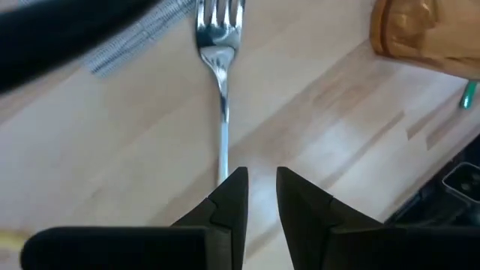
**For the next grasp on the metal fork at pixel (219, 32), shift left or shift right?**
left

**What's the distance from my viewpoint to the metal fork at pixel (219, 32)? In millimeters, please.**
134

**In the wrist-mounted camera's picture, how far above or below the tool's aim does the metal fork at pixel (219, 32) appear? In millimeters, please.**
up 64

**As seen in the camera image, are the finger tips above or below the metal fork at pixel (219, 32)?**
below

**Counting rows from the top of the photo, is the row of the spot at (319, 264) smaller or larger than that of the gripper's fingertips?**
larger

